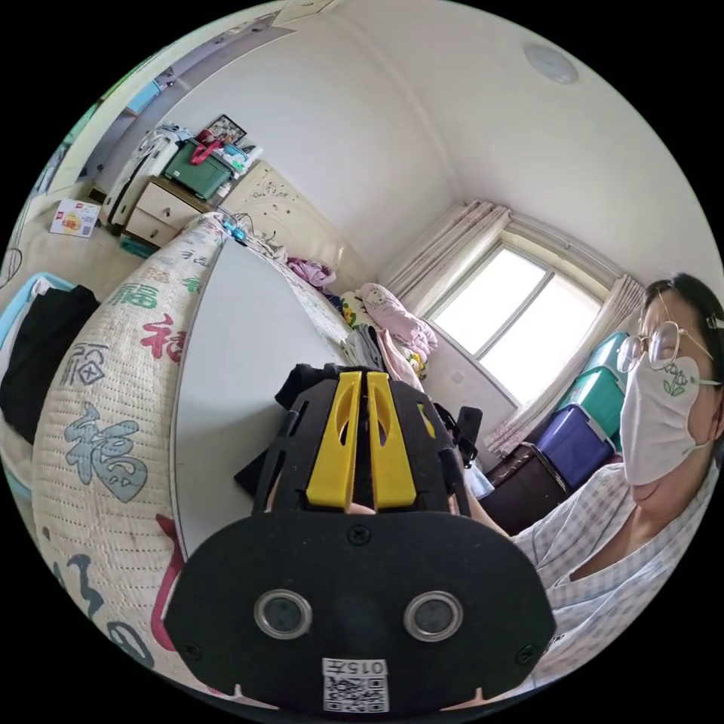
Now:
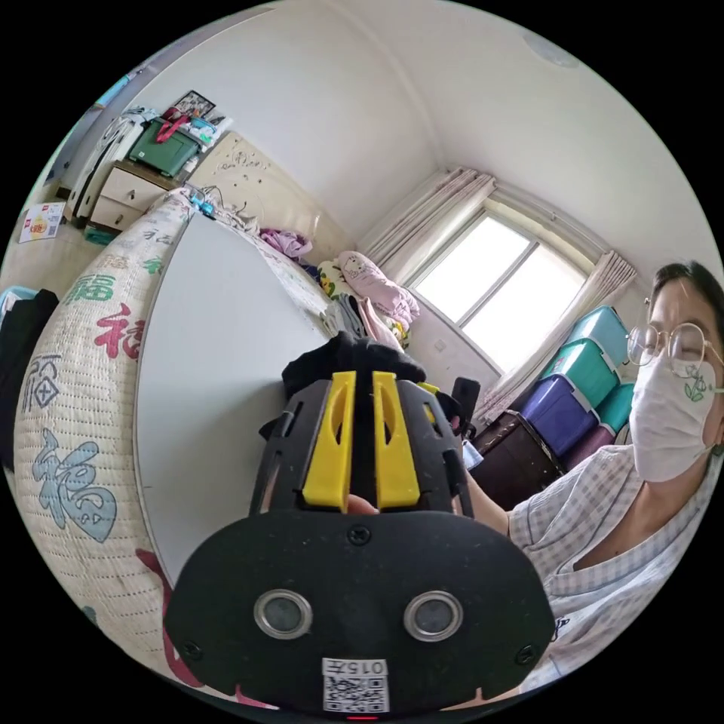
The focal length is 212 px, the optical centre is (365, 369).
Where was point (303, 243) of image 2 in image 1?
[327, 274]
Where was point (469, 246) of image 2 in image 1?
[486, 278]
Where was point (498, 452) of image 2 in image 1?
[512, 485]
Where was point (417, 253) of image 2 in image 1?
[436, 286]
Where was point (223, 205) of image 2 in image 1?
[254, 232]
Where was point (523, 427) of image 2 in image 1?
[537, 459]
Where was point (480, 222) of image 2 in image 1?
[496, 254]
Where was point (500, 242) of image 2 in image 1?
[516, 273]
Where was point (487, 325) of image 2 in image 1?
[504, 357]
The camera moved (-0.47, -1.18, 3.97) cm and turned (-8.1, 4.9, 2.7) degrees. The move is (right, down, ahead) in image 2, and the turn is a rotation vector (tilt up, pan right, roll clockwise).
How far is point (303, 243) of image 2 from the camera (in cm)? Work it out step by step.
In image 1: (327, 274)
Lens distortion: too large to triangulate
Estimated depth ~ 190.0 cm
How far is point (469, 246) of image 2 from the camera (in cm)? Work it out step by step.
In image 1: (486, 278)
Lens distortion: too large to triangulate
Estimated depth ~ 217.2 cm
